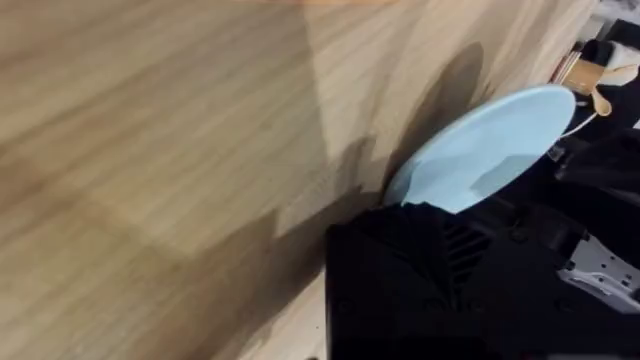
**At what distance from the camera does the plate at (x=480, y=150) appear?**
around 0.19 metres

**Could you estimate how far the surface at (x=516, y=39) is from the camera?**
around 0.26 metres

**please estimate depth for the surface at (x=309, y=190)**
around 0.12 metres

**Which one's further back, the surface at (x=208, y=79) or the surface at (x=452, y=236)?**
the surface at (x=452, y=236)

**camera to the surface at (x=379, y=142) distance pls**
around 0.15 metres

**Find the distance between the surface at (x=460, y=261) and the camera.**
around 0.15 metres

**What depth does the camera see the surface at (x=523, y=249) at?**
around 0.15 metres

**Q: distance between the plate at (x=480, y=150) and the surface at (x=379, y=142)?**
around 0.08 metres

